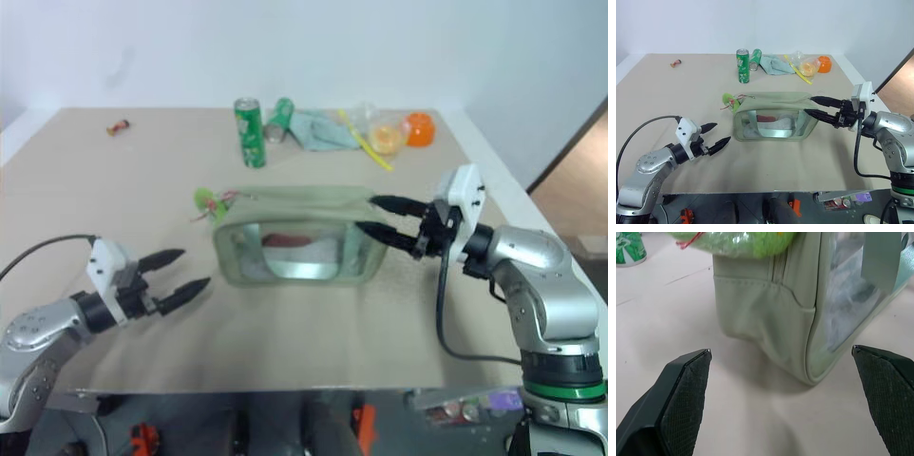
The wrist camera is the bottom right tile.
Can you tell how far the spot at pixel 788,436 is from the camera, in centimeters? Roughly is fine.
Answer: Approximately 15 cm.
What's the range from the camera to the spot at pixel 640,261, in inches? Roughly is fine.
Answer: Somewhere near 13 in.
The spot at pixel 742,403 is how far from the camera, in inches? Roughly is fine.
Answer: It's roughly 7 in from the lens.
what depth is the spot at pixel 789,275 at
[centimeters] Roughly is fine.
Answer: I'd estimate 12 cm.
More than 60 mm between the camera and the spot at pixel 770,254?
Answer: yep
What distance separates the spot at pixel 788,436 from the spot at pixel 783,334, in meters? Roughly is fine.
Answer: Somewhere around 0.07 m.
